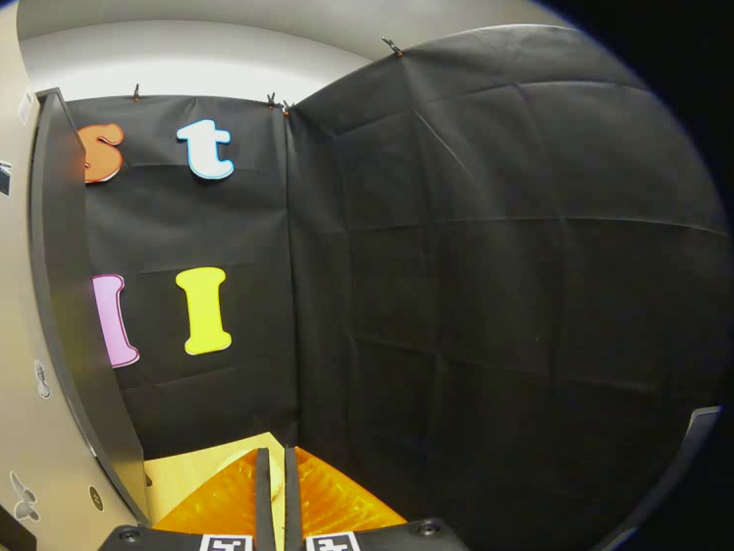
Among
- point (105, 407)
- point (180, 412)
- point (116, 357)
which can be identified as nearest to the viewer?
point (105, 407)

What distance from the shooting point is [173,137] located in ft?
2.570

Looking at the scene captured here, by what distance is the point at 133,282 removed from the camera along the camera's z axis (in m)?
0.689

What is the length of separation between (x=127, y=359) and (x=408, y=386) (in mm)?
783

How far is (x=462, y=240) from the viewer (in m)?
0.684

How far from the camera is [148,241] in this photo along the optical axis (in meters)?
0.726

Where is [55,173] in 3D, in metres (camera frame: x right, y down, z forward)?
(-0.373, -0.173, 0.233)

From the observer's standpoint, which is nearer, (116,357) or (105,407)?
(105,407)

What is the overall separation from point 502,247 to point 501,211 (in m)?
0.085

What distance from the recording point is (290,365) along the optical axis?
1058 mm

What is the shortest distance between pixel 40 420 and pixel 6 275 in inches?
6.17

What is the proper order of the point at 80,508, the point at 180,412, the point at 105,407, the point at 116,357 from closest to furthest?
the point at 80,508
the point at 105,407
the point at 116,357
the point at 180,412

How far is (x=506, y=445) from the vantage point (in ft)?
1.913

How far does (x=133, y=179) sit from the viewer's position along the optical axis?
692 mm

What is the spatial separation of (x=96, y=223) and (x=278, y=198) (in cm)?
61.2

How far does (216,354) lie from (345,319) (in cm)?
42.4

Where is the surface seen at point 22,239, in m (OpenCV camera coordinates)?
(-0.330, -0.059, 0.168)

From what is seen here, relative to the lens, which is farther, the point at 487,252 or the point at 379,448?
the point at 379,448

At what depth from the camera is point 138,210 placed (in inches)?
27.80

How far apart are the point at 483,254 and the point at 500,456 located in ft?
1.695

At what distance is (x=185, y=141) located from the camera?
0.814 meters

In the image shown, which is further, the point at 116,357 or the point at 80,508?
the point at 116,357

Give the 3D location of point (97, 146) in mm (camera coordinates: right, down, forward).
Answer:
(-721, -472, 592)
